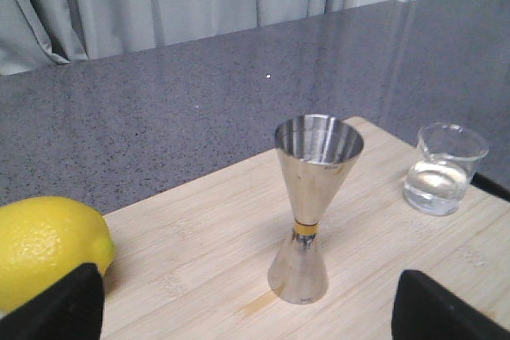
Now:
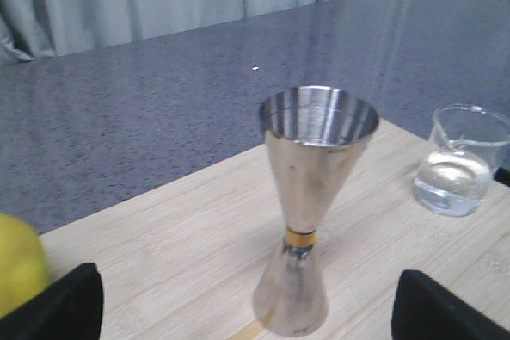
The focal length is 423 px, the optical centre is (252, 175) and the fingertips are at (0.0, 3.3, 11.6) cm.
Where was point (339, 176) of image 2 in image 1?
[334, 183]
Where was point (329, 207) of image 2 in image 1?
[328, 206]
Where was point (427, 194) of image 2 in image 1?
[414, 196]
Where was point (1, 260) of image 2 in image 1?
[84, 235]
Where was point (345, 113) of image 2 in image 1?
[340, 135]
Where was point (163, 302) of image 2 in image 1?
[198, 274]
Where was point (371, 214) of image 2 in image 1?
[366, 211]
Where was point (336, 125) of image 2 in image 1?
[333, 144]
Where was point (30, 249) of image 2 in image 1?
[101, 227]
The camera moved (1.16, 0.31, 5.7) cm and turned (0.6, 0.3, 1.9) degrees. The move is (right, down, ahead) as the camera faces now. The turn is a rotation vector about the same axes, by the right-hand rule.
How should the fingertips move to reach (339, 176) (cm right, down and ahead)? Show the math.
In image 1: (334, 183)
Lens distortion: small
Corrected for the turn = (334, 183) rotated by (-0.6, -0.3, -1.9) degrees = (332, 185)
Disparity in y = 185 - 176 = 9 px, too small to triangulate
Depth ≈ 16.5 cm
Right of the camera = (x - centre x) * depth / focal length = (339 - 252) * 16.5 / 423 = 3.4 cm
Down from the camera = (y - centre y) * depth / focal length = (176 - 175) * 16.5 / 423 = 0.0 cm
Offset = (right, down, depth) - fingertips = (3.4, 0.0, 16.5) - (0.0, 3.3, 11.6) = (3.4, -3.3, 4.9) cm
Between the fingers? no
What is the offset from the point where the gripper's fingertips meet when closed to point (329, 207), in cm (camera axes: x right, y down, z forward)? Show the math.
In image 1: (328, 206)
Lens distortion: small
Corrected for the turn = (328, 206) rotated by (-0.6, -0.3, -1.9) degrees = (327, 208)
Disparity in x = 327 - 329 = -2 px, too small to triangulate
Depth ≈ 18.5 cm
Right of the camera = (x - centre x) * depth / focal length = (329 - 252) * 18.5 / 423 = 3.4 cm
Down from the camera = (y - centre y) * depth / focal length = (207 - 175) * 18.5 / 423 = 1.4 cm
Offset = (right, down, depth) - fingertips = (3.4, 1.4, 18.5) - (0.0, 3.3, 11.6) = (3.4, -1.9, 6.9) cm
Between the fingers? no
